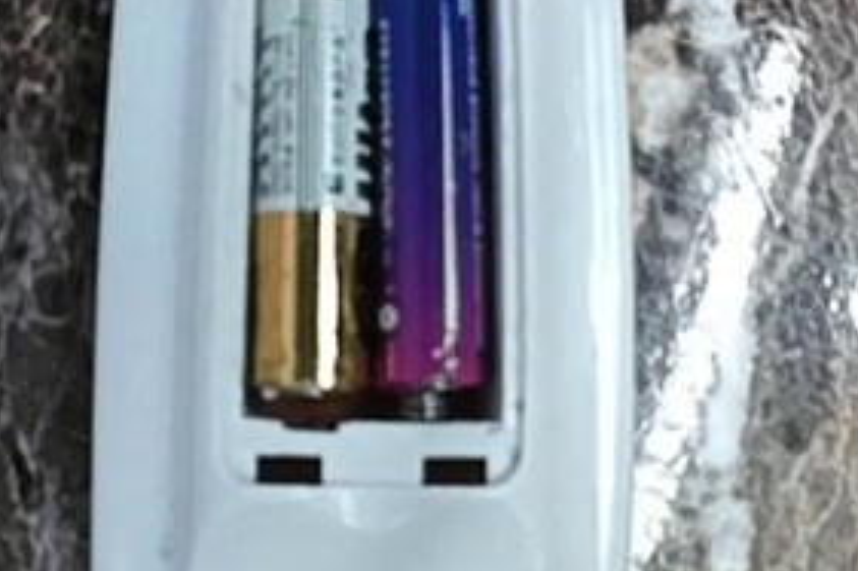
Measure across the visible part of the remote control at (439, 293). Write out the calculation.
Physical size: about 4.7 cm
Edges: (96, 293), (630, 293)
Size in the image = 630 - 96 = 534 px
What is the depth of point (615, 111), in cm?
9.4
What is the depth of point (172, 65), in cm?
9.2
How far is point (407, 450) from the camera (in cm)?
8.3
